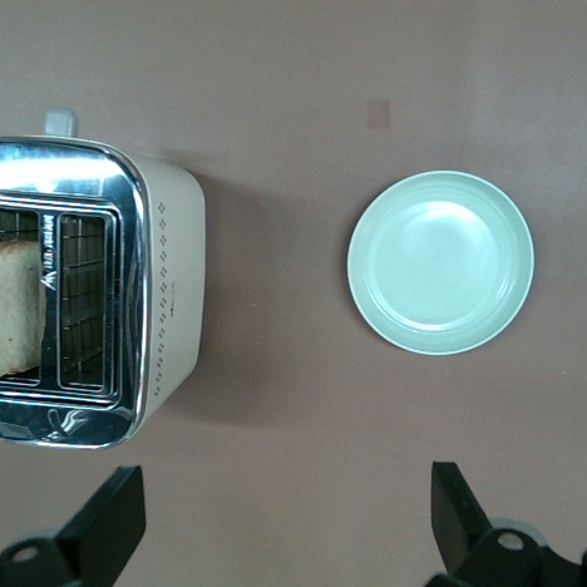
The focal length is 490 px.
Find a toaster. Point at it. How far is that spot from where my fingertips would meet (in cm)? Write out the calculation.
Where the fingertips would meet: at (290, 474), depth ≈ 16.4 cm
Toaster: at (114, 220), depth ≈ 36.5 cm
Forward = object depth − fingertip depth = 36.5 − 16.4 = 20.1 cm
Right of the fingertips ≈ -14.6 cm
Down from the fingertips ≈ -11.6 cm
Distance = √(forward² + right² + down²) = √(20.1² + (-14.6)² + (-11.6)²) = 27.4 cm
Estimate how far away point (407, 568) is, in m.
0.605
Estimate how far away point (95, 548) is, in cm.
11.8
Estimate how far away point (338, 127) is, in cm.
52.7
